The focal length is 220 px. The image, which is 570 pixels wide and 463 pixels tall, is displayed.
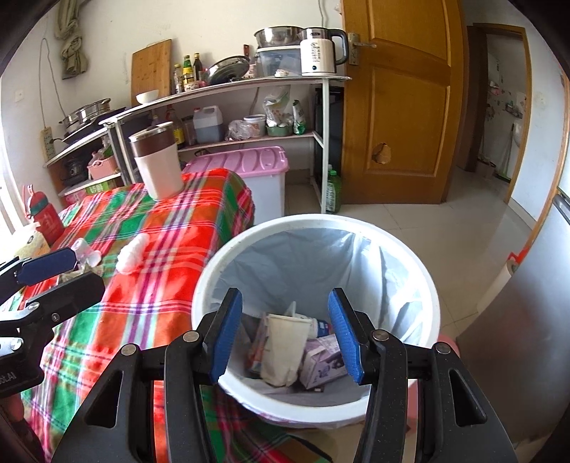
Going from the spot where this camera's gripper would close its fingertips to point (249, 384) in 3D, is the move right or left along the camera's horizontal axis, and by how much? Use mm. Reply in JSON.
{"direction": "left", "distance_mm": 29}

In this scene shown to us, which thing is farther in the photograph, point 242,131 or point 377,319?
point 242,131

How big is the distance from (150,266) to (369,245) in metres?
0.28

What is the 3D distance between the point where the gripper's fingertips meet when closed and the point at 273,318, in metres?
0.12

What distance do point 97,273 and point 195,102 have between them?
1.20m

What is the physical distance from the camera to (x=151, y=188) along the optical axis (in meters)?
0.34

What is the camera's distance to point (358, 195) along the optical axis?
3.937 feet

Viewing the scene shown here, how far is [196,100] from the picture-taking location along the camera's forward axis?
102.5 centimetres

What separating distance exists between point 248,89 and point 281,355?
1.35 m

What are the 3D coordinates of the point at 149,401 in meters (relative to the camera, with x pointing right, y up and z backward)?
(-0.047, -0.057, -0.050)

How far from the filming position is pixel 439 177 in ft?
3.62

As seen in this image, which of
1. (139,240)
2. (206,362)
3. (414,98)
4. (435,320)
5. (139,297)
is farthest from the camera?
(414,98)

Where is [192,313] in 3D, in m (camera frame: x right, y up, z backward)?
(-0.083, -0.068, -0.182)

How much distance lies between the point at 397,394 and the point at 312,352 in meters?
0.19

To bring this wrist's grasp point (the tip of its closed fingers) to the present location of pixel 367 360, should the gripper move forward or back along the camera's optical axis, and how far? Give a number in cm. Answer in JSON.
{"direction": "back", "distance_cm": 6.2}

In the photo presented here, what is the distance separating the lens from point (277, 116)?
1044 millimetres

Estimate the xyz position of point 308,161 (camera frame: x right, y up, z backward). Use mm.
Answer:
(162, 507, -1362)

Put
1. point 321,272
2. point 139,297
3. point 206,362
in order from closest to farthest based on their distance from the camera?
point 206,362 → point 139,297 → point 321,272

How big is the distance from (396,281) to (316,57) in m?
0.86

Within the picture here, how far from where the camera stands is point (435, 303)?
167 mm

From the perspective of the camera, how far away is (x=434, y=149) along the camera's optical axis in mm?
993

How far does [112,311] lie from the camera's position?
18.0 cm

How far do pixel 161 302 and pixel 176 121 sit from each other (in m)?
1.23

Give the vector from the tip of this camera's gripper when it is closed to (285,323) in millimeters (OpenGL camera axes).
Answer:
(1, -54, -95)

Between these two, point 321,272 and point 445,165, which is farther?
point 445,165

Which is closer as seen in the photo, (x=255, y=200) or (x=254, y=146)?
(x=255, y=200)

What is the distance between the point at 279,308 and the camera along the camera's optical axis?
31.3cm
